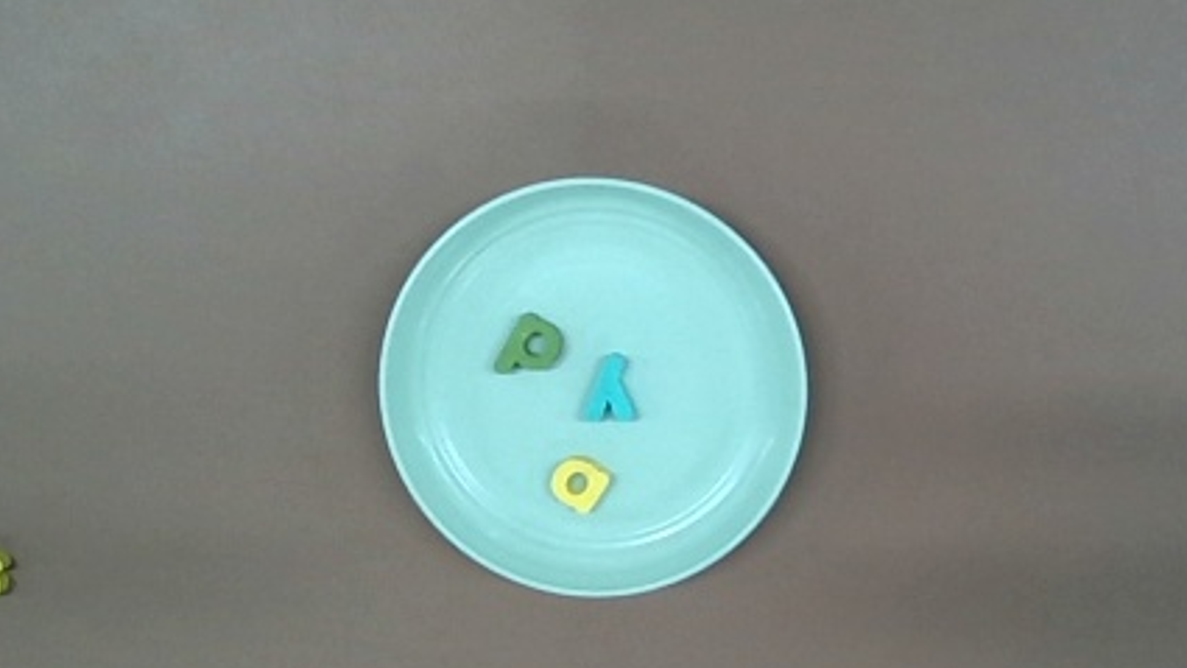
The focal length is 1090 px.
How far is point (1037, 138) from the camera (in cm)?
49.9
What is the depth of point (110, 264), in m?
0.52
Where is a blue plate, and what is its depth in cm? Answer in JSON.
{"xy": [624, 266], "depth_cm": 50.8}
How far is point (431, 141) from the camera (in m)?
0.51
